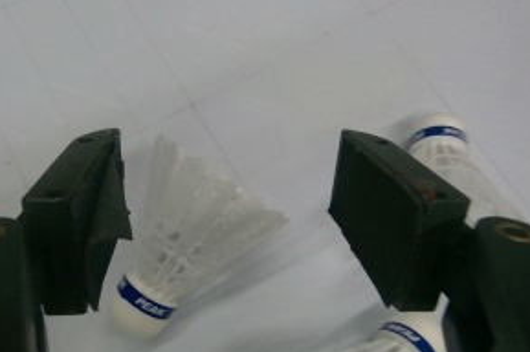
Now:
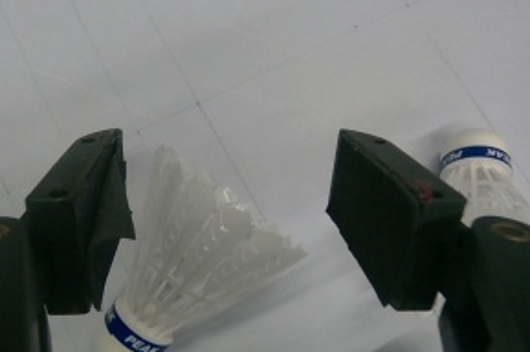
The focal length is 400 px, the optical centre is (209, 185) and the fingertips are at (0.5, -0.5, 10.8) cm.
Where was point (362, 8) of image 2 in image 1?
[332, 17]
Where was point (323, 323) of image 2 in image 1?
[312, 290]
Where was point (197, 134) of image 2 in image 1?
[191, 131]
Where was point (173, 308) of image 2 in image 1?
[176, 272]
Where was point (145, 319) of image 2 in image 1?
[152, 285]
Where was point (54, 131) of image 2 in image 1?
[67, 134]
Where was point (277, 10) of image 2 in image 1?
[258, 22]
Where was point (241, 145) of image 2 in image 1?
[231, 138]
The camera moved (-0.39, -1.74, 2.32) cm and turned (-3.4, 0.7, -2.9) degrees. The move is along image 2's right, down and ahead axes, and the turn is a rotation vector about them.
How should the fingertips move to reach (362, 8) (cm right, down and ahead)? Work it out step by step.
In image 1: (332, 17)
Lens distortion: small
Without the rotation = (332, 17) rotated by (3.4, -0.7, 2.9) degrees = (339, -4)
Disparity in x = 339 − 362 = -23 px
Pixels from centre = 339 − 209 = 130 px
Depth = (focal length × move right − pixels from centre × move ahead) ÷ disparity = (400 × (-0.39) − 130 × 2.32) ÷ (-23) = (-156 − 301.6) ÷ (-23) = -457.6 ÷ (-23) = 19.9 cm
Right of the camera = (x − centre x) × depth ÷ focal length = (362 − 209) × 19.9 ÷ 400 = 7.6 cm
Down from the camera = (y − centre y) × depth ÷ focal length = (8 − 185) × 19.9 ÷ 400 = -8.8 cm
From the fingertips = (right, down, depth) − fingertips = (7.6, -8.8, 19.9) − (0.5, -0.5, 10.8) = (7.1, -8.3, 9.1) cm
Would closing now pinch that exact spot? no
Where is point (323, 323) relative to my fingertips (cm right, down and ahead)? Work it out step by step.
In image 1: (312, 290)
Lens distortion: small
Without the rotation = (312, 290) rotated by (3.4, -0.7, 2.9) degrees = (301, 270)
Disparity in y = 270 − 323 = -53 px
Pixels from centre = 270 − 185 = 85 px
Depth = (focal length × move down − pixels from centre × move ahead) ÷ disparity = (400 × (-1.74) − 85 × 2.32) ÷ (-53) = (-696 − 197.2) ÷ (-53) = -893.2 ÷ (-53) = 16.9 cm
Right of the camera = (x − centre x) × depth ÷ focal length = (323 − 209) × 16.9 ÷ 400 = 4.8 cm
Down from the camera = (y − centre y) × depth ÷ focal length = (323 − 185) × 16.9 ÷ 400 = 5.8 cm
From the fingertips = (right, down, depth) − fingertips = (4.8, 5.8, 16.9) − (0.5, -0.5, 10.8) = (4.3, 6.3, 6.1) cm
Would closing now pinch that exact spot? no
